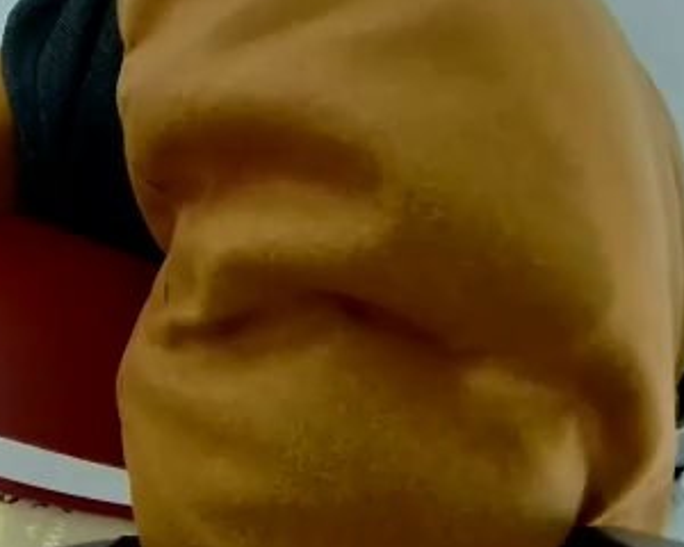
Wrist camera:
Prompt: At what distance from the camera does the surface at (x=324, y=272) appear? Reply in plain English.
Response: The camera is separated from the surface at (x=324, y=272) by 7.3 centimeters.

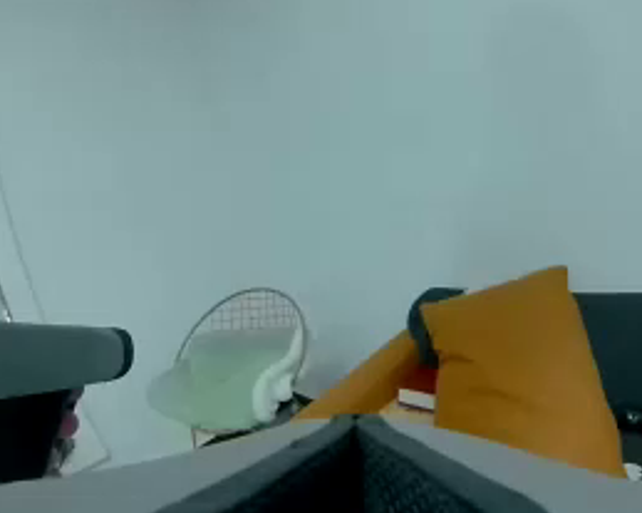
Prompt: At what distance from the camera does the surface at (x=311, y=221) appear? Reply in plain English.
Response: The camera is separated from the surface at (x=311, y=221) by 150.9 centimeters.

